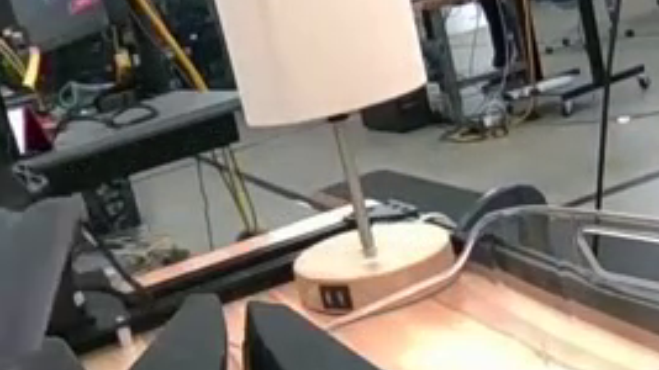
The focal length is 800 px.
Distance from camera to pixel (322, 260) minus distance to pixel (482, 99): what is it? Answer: Approximately -3.83 m.
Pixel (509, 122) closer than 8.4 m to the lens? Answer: Yes.
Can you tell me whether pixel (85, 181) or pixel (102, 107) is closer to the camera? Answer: Pixel (85, 181) sits closer.
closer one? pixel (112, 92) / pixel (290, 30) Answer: Going with pixel (290, 30).
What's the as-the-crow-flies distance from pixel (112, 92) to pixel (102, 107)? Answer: approx 0.06 m
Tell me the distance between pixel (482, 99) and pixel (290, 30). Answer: Estimated: 4.03 m.
